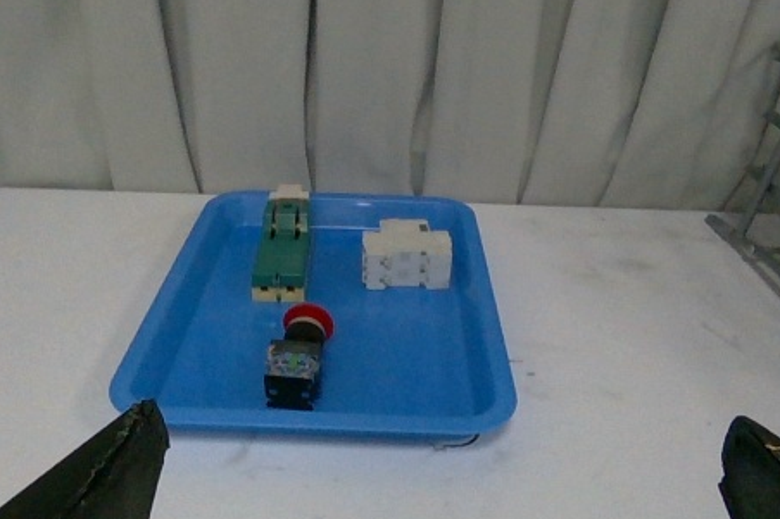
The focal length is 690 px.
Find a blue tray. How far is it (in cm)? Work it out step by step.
Location: (389, 375)
Edges: (152, 305), (500, 325)
Apparent span = sqrt((500 - 152)^2 + (325 - 305)^2) = 349 px
Physical span: about 26.1 cm
Distance from the camera = focal length * physical span / apparent span = 690 * 26.1 / 349 = 51.6 cm
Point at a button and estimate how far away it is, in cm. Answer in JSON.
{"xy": [295, 357], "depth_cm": 46.9}
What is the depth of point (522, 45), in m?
0.626
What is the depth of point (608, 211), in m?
0.746
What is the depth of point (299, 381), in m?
0.454
